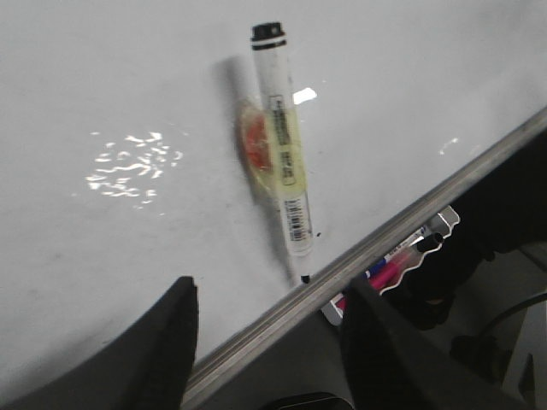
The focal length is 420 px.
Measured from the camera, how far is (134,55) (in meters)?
0.167

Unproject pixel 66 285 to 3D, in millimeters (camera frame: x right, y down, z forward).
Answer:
(-80, 38, 163)

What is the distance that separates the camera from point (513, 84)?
14.72 inches

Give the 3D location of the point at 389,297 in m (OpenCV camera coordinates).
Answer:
(0.309, 0.294, 1.132)

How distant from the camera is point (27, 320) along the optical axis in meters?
0.157

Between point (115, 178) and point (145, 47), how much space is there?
0.054 metres

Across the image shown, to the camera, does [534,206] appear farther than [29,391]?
Yes

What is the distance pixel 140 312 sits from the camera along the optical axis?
18.3cm

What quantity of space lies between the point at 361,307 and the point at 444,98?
0.255 m

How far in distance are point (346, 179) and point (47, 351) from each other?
0.174 m

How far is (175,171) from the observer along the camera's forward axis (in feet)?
0.606

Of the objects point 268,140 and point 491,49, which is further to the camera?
point 491,49

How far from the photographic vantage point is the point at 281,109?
0.642 feet

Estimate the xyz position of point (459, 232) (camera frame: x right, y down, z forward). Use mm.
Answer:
(395, 96, 903)

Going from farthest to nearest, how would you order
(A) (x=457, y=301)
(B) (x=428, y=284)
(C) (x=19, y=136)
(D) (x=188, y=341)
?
(A) (x=457, y=301), (B) (x=428, y=284), (C) (x=19, y=136), (D) (x=188, y=341)

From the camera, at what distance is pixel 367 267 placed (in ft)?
0.898

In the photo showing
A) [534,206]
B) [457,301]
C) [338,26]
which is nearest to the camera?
[338,26]

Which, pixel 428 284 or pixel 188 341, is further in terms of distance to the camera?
pixel 428 284

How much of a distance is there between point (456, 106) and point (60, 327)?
29.6cm

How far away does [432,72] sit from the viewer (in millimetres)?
296

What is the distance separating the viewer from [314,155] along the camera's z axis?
0.235m

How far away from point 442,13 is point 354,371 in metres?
0.269

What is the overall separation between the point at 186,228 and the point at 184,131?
0.044m
